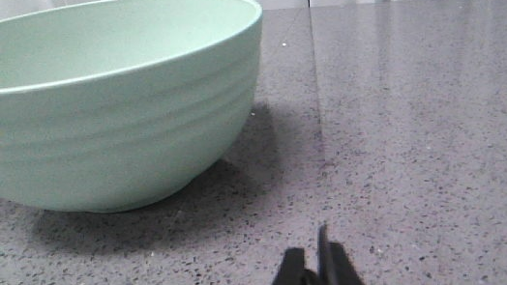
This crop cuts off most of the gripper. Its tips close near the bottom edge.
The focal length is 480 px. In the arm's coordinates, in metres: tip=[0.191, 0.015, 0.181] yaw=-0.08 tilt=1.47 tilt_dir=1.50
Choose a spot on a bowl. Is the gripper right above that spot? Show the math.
Bowl: pixel (128, 91)
Going straight down, the gripper lands: below the image
Offset right in the image ≈ -0.076 m
Offset up in the image ≈ 0.101 m
Image right, in the arm's axes = (cos(yaw), sin(yaw)) = (cos(-0.08), sin(-0.08)) = (0.997, -0.080)
Image up, in the arm's axes = (-sin(yaw), cos(yaw)) = (0.080, 0.997)
Move = offset right × image right + offset up × image up = -0.076 × (0.997, -0.080) + 0.101 × (0.080, 0.997) = (-0.068, 0.107) m
New position = tip + move = (0.191, 0.015) + (-0.068, 0.107) = (0.123, 0.122) m
Length of the move = √((-0.068)² + 0.107²) = 0.127 m
Lined up (within 0.02 m)? 0.127 ≥ 0.02, so no
